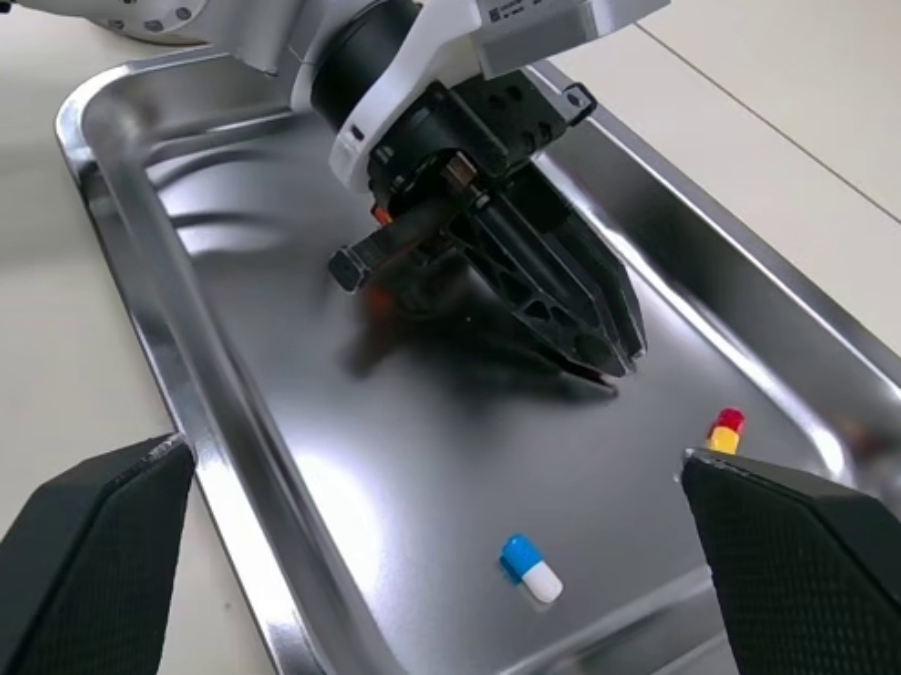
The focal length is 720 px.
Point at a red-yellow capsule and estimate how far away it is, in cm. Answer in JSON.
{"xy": [726, 433], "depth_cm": 22.6}
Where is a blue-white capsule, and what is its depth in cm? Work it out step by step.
Position in the image: (524, 564)
Endpoints: (507, 543), (559, 596)
Apparent size = sqrt((559 - 507)^2 + (596 - 543)^2) = 74 px
Physical size ≈ 2.0 cm
Depth = focal length * physical size / apparent size = 720 * 2.0 / 74 = 19.5 cm
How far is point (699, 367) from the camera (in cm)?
24.7
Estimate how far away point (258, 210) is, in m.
0.279
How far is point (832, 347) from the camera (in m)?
0.227
